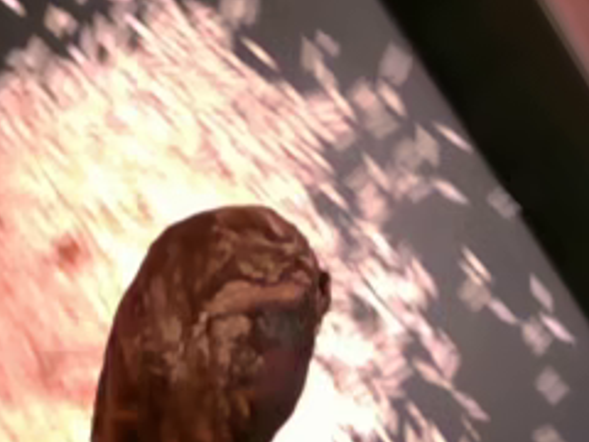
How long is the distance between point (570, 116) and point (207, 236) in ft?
0.348

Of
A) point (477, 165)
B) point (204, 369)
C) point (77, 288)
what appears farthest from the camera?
point (477, 165)

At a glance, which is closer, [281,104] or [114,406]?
[114,406]

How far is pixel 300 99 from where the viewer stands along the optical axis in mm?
182

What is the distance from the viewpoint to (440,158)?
7.59 inches

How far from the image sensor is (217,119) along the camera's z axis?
178mm

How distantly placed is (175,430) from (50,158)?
0.361ft

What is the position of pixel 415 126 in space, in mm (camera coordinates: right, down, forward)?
(26, -21, 190)

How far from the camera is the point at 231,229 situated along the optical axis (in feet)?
0.276

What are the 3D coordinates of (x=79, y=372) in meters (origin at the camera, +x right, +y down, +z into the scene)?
(-0.049, 0.035, 0.178)

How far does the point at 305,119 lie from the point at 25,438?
3.83 inches

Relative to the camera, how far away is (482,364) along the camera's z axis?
20.5cm

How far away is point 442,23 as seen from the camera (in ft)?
0.581

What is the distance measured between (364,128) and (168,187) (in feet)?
0.152

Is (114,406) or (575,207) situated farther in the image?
(575,207)

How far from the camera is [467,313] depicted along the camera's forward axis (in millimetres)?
201

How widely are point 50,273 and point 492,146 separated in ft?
0.340

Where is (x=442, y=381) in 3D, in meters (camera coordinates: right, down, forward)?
(0.035, 0.039, 0.203)

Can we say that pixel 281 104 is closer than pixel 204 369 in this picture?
No

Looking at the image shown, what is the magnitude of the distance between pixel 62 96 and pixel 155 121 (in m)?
0.021

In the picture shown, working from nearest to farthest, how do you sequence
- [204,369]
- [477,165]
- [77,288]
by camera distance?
[204,369] < [77,288] < [477,165]

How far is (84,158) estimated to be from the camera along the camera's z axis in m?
0.171

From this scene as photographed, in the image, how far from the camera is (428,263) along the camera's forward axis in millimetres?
197
